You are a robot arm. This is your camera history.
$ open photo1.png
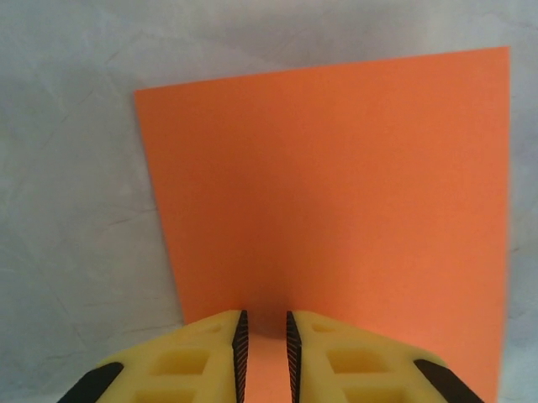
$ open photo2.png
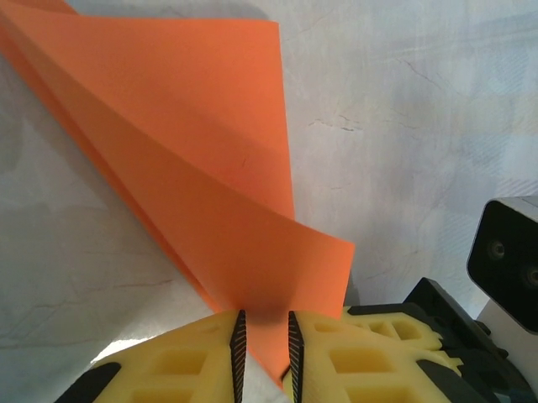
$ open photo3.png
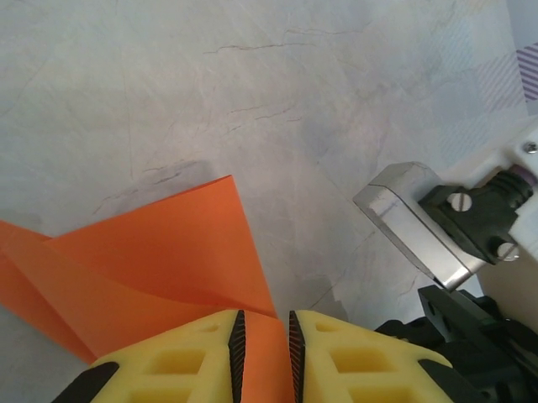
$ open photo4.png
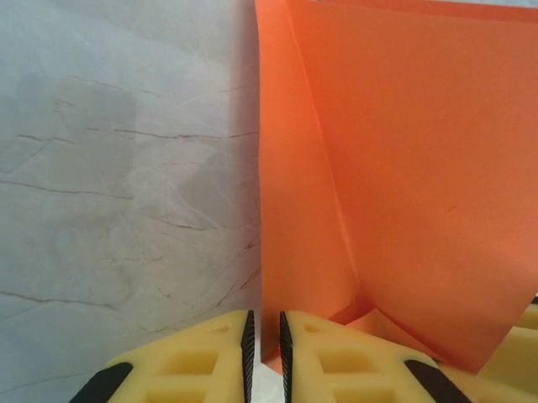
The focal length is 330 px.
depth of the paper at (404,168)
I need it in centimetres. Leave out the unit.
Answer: 9
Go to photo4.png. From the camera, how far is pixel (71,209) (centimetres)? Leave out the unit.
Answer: 7
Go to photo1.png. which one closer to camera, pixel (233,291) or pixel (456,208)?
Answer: pixel (233,291)
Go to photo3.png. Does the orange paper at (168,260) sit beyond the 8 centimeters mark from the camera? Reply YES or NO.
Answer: YES
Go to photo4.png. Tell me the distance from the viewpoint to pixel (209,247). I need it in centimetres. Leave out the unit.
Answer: 9
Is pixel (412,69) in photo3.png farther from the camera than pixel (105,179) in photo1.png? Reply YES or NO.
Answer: YES
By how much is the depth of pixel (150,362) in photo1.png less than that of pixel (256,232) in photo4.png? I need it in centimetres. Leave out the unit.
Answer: 3
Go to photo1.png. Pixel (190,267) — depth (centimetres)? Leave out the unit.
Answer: 9
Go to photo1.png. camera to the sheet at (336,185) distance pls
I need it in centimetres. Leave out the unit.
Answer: 10
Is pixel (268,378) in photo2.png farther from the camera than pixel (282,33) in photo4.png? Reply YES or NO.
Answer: YES
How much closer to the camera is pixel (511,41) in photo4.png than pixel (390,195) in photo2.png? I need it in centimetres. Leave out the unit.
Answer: 11
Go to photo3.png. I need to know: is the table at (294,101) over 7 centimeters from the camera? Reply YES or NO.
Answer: YES
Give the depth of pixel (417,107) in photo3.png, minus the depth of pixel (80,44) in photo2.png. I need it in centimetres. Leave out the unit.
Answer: 18
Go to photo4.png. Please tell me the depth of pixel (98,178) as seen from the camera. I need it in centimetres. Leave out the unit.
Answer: 7
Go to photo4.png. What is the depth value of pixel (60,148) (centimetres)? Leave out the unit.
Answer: 7
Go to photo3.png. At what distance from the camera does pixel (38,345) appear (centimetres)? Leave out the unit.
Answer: 9
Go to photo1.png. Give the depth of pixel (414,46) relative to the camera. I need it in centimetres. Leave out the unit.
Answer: 12
